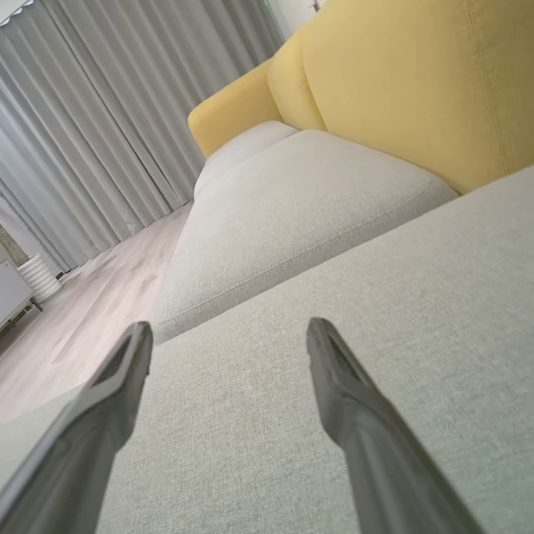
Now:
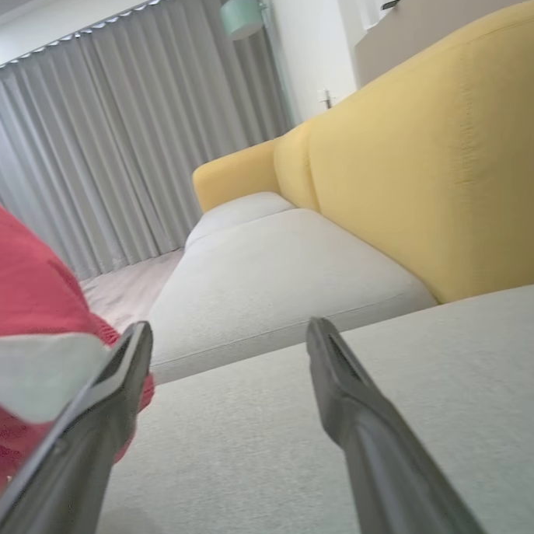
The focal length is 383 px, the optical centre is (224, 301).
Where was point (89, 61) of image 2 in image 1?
[57, 22]
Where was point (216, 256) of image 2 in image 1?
[224, 198]
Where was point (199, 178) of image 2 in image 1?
[195, 122]
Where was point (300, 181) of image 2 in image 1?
[300, 101]
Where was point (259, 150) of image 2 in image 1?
[251, 77]
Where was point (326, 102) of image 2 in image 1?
[314, 6]
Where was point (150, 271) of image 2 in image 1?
[165, 230]
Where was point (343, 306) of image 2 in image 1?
[361, 219]
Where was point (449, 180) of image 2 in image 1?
[456, 56]
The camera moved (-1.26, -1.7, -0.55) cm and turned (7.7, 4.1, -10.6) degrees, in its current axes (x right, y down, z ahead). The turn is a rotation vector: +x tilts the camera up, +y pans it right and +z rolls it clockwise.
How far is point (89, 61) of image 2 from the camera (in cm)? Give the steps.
Same point in image 1: (57, 22)
Lens distortion: too large to triangulate
Estimated depth ≈ 329.0 cm
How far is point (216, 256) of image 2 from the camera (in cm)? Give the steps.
Same point in image 1: (224, 198)
Lens distortion: small
With the camera's turn undone = (224, 198) rotated by (-7.7, -4.1, 10.6) degrees = (211, 250)
Disparity in y = 250 - 256 = -6 px, too small to triangulate
Estimated depth ≈ 108.7 cm
